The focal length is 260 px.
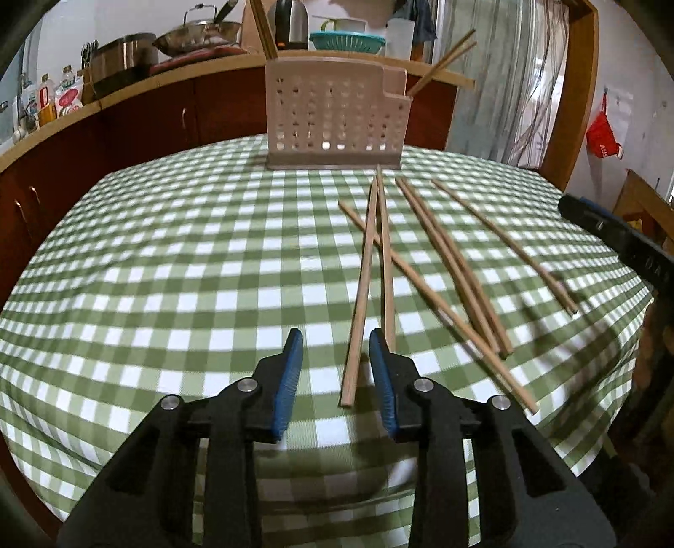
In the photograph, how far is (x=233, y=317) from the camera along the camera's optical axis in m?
0.150

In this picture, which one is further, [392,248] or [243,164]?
[243,164]

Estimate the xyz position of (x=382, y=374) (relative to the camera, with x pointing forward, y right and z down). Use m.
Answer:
(0.089, 0.017, 0.037)

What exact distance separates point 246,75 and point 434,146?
0.578 meters

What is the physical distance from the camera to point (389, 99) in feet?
0.856

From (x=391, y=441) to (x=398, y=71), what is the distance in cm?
40.0

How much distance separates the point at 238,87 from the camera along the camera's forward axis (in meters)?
0.512

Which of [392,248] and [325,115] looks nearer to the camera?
[392,248]

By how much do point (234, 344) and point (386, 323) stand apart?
0.294 ft

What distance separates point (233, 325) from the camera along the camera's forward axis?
0.478 ft

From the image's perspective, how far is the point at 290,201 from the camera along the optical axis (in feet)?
0.830

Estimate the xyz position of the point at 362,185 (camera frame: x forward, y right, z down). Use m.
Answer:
(0.289, 0.030, -0.100)

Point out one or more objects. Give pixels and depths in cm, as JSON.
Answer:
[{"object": "green checked tablecloth", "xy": [169, 252], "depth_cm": 18.6}, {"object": "beige perforated utensil holder", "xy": [337, 118], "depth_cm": 27.1}]

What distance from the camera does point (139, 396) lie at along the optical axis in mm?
101

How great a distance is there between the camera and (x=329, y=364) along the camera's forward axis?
0.437 ft

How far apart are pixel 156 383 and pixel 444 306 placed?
0.182 metres

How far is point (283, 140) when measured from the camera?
0.935ft
